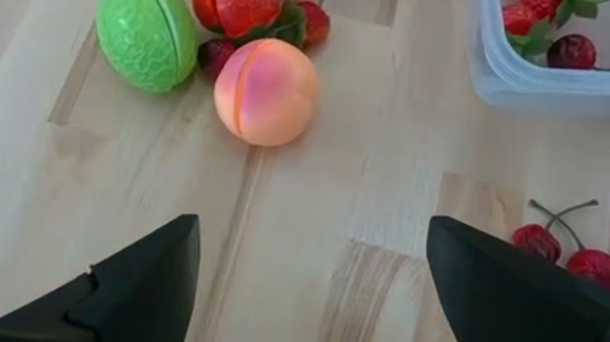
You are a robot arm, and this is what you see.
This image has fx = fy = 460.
**Question:** Tracing a straight line with your finger from the peach at x=267, y=84 toward the green fruit at x=147, y=29, do you move right or left?
**Answer:** left

**Question:** If the picture were gradually cropped from its right side, which of the green fruit at x=147, y=29 or the peach at x=267, y=84 would survive longer?
**Answer:** the green fruit

